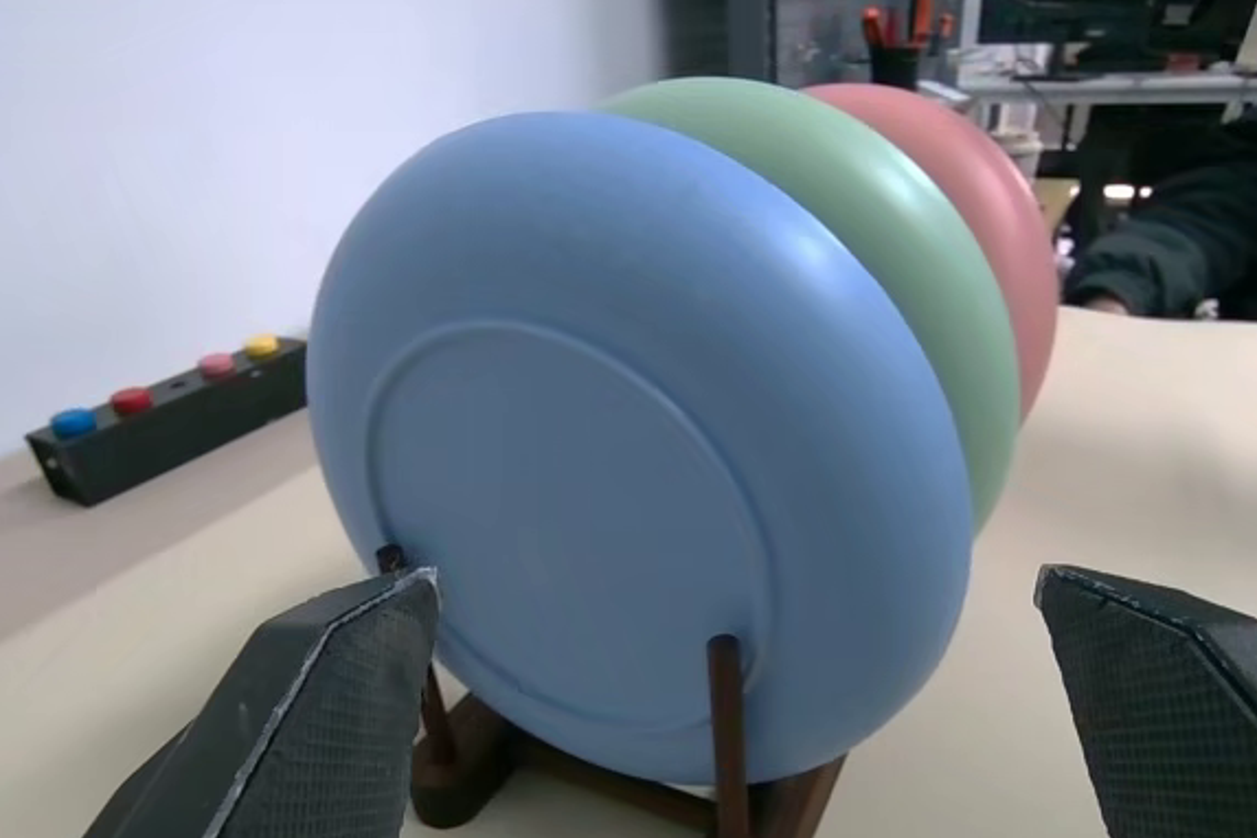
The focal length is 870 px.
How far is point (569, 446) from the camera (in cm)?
19.1
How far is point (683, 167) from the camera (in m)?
0.169
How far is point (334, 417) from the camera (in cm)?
23.2
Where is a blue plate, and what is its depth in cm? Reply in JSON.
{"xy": [610, 384], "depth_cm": 17.7}
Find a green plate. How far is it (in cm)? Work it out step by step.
Pixel: (806, 145)
Edges: (707, 80), (1019, 424)
Span in pixels = √((1019 − 707)² + (424 − 80)²) = 464 px
Real span ≈ 12.9 cm
Depth = focal length × real span / span in pixels = 870 × 12.9 / 464 = 24.2 cm
